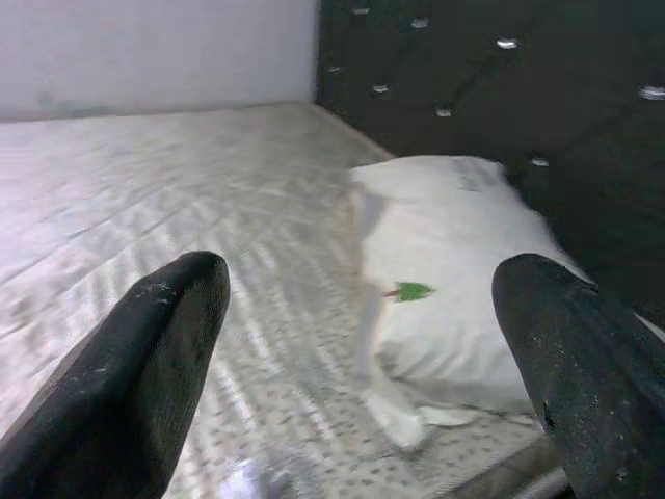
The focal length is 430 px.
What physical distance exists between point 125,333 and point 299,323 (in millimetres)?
596

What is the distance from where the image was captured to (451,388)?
1.667ft

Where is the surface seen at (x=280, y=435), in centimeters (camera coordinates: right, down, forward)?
(-6.6, 21.9, 49.9)

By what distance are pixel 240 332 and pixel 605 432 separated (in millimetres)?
597

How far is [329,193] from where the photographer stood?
1.012 metres

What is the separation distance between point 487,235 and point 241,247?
0.443 m

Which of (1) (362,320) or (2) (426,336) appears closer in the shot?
(2) (426,336)

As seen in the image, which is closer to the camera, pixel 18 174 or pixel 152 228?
pixel 152 228

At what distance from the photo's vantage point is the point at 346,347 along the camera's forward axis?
62.2 centimetres

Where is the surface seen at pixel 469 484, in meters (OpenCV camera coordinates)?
(0.153, 0.269, 0.480)

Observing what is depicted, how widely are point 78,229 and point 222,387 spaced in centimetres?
48.0

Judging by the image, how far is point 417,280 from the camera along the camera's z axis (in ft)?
1.803

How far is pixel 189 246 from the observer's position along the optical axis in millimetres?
786

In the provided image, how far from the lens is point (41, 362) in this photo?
0.552m

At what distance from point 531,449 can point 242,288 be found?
1.562 ft

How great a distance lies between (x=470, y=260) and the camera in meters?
0.560

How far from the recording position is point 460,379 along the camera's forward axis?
499mm

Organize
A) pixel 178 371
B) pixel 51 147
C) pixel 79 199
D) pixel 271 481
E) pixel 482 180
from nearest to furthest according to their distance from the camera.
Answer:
pixel 178 371, pixel 271 481, pixel 482 180, pixel 79 199, pixel 51 147

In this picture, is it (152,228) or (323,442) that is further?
(152,228)

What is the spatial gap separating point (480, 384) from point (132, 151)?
1.015 meters

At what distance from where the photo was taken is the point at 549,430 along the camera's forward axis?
0.081m

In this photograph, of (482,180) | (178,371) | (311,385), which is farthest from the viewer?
(482,180)

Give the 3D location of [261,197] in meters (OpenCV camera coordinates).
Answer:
(-0.170, -0.122, 0.970)
